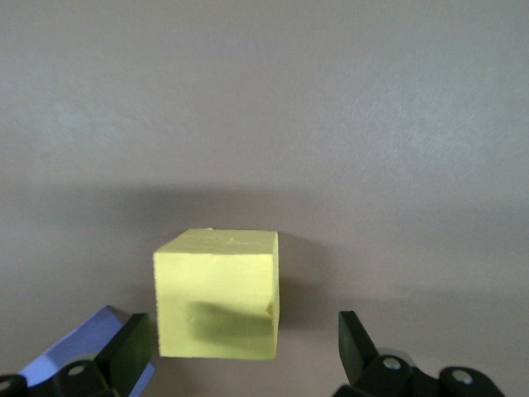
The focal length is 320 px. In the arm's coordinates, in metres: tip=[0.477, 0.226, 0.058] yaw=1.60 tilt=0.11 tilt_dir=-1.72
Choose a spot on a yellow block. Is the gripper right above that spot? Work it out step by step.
Yellow block: pixel (216, 293)
Going straight down, the gripper lands at: (245, 315)
Error right in the image ≈ -0.015 m
Error up in the image ≈ 0.011 m
Image right, in the arm's axes = (cos(yaw), sin(yaw)) = (cos(1.60), sin(1.60)) = (-0.029, 1.000)
Image up, in the arm's axes = (-sin(yaw), cos(yaw)) = (-1.000, -0.029)
Move = error right × image right + error up × image up = -0.015 × (-0.029, 1.000) + 0.011 × (-1.000, -0.029) = (-0.011, -0.015) m
Goal = tip + move = (0.477, 0.226) + (-0.011, -0.015) = (0.466, 0.211) m
Distance to move = √((-0.011)² + (-0.015)²) = 0.019 m
Lined up (within 0.02 m)? 0.019 < 0.02, so yes
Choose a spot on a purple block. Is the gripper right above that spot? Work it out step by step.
Purple block: pixel (92, 339)
Going straight down, the gripper lands at: (245, 315)
Error right in the image ≈ -0.109 m
Error up in the image ≈ -0.035 m
Image right, in the arm's axes = (cos(yaw), sin(yaw)) = (cos(1.60), sin(1.60)) = (-0.029, 1.000)
Image up, in the arm's axes = (-sin(yaw), cos(yaw)) = (-1.000, -0.029)
Move = error right × image right + error up × image up = -0.109 × (-0.029, 1.000) + (-0.035) × (-1.000, -0.029) = (0.038, -0.108) m
Goal = tip + move = (0.477, 0.226) + (0.038, -0.108) = (0.515, 0.118) m
Distance to move = √(0.038² + (-0.108)²) = 0.114 m
Lined up (within 0.02 m)? 0.114 ≥ 0.02, so no
